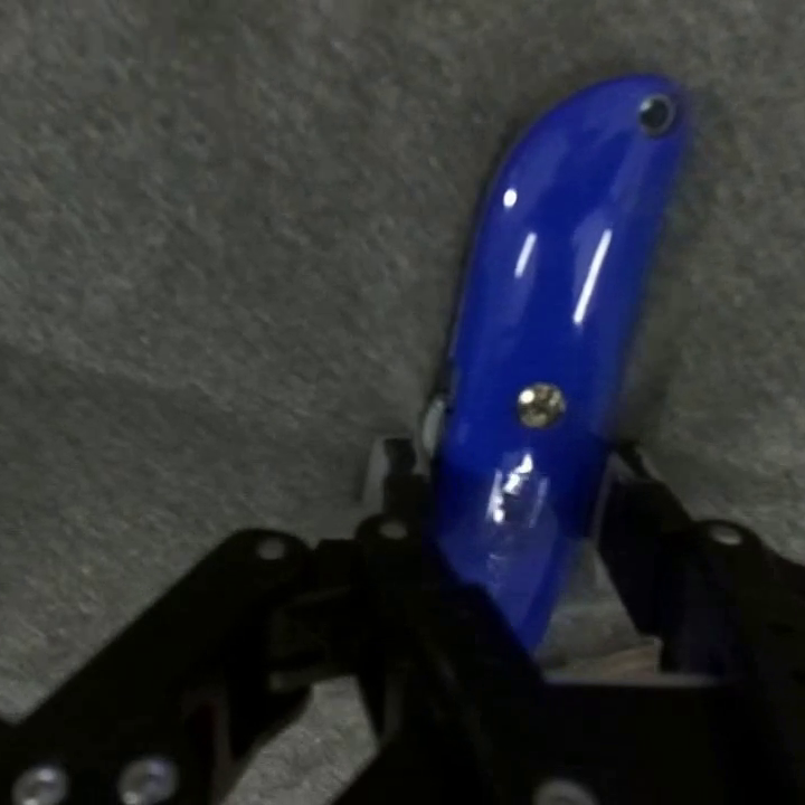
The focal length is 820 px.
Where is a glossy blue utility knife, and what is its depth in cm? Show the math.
Location: (519, 423)
Edges: (455, 327), (622, 368)
Size in pixels = sqrt((622 - 455)^2 + (368 - 327)^2) = 172 px
Real size ≈ 3.2 cm
Depth = focal length * real size / size in pixels = 820 * 3.2 / 172 = 15.3 cm
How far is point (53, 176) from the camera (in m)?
0.152
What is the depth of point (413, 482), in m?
0.145
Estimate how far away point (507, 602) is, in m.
0.171
